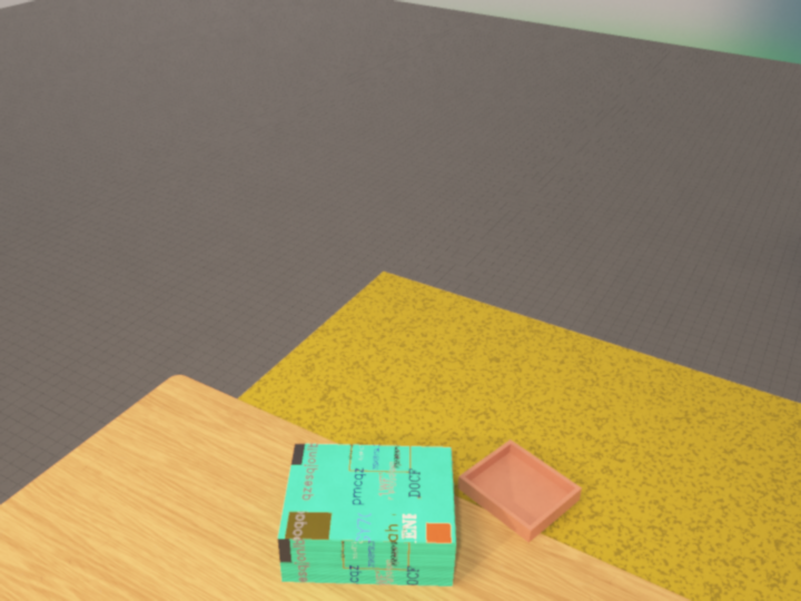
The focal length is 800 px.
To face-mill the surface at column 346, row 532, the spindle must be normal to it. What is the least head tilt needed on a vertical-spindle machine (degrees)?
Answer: 0 degrees.
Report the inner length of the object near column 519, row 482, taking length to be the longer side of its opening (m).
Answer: 0.071 meters.
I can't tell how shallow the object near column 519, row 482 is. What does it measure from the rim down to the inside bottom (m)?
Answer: 0.011 meters.
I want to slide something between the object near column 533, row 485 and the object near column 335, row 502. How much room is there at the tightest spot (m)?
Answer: 0.009 meters.
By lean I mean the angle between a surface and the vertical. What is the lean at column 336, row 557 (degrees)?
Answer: 0 degrees.
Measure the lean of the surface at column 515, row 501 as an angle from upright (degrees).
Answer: 90 degrees.
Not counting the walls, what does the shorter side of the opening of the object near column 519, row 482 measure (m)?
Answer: 0.060 meters.
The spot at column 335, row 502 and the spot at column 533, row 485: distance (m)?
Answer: 0.183 meters.
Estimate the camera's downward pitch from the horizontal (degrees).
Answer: 34 degrees.
